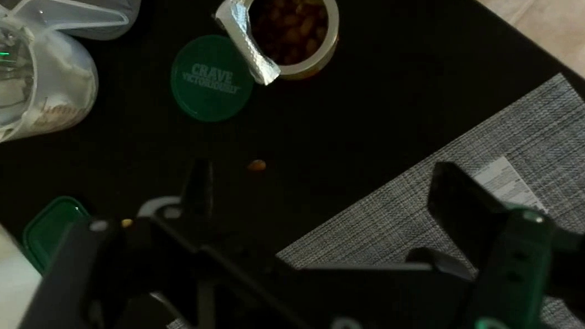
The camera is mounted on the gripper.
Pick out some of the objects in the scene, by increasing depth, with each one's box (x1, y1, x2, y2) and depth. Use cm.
- white paper: [473, 156, 548, 213]; 36.1 cm
- green round lid: [171, 35, 254, 122]; 41.7 cm
- green plastic container: [22, 197, 89, 274]; 46.9 cm

